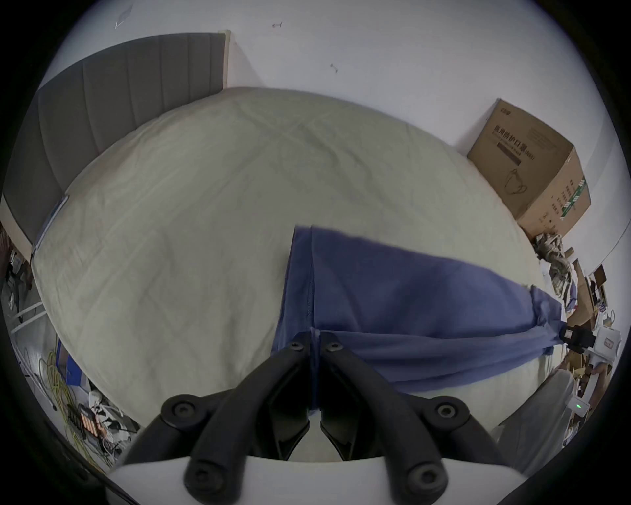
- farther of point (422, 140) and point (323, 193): point (422, 140)
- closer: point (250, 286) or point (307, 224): point (250, 286)
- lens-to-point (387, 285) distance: 17.9 cm
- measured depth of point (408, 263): 19.8 cm
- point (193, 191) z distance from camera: 20.1 cm
